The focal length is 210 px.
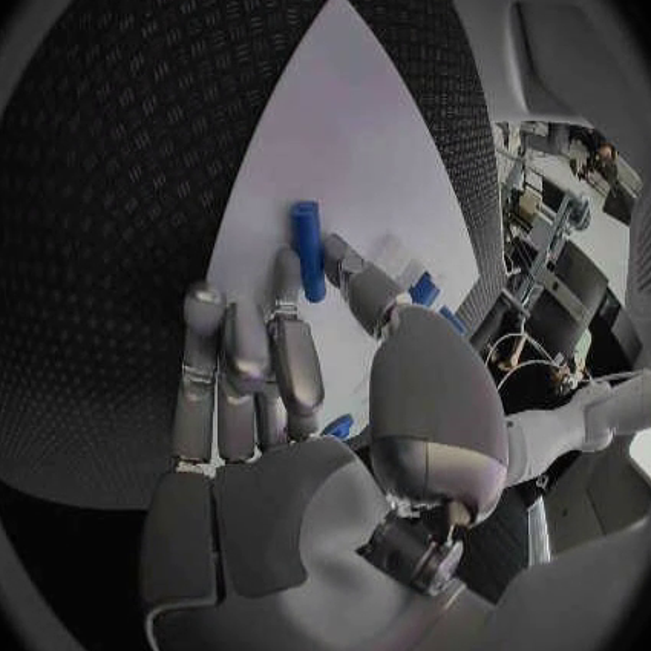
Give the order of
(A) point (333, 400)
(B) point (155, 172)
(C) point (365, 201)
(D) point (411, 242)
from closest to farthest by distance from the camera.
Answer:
(B) point (155, 172)
(C) point (365, 201)
(D) point (411, 242)
(A) point (333, 400)

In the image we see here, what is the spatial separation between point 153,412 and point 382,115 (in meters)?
0.237

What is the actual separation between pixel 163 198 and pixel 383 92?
0.122m

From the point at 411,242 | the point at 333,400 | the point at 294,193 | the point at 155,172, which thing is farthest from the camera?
the point at 333,400

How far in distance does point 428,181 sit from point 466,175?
0.069m

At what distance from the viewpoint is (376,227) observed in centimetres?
13.4

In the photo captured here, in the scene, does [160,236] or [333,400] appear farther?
[333,400]

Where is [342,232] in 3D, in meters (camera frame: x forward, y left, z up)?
(0.123, -0.011, 0.047)

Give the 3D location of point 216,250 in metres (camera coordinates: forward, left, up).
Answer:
(0.091, 0.054, 0.030)

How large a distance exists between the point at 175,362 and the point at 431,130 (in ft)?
0.727

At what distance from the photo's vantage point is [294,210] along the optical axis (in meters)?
0.096

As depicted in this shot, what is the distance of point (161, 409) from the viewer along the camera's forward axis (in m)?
0.132

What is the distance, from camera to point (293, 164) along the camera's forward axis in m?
0.087

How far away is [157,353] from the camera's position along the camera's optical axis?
106 mm

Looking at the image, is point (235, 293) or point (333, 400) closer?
point (235, 293)

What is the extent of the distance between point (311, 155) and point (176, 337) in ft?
0.379

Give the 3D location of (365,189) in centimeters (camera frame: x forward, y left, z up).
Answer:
(11.3, -2.5, 6.7)

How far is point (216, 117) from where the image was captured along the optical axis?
0.203 ft

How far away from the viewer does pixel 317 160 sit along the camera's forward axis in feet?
0.297

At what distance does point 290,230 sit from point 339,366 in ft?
0.451

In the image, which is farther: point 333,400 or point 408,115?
point 333,400

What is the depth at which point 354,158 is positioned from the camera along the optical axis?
0.325 ft

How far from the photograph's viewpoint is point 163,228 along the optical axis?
0.075 metres
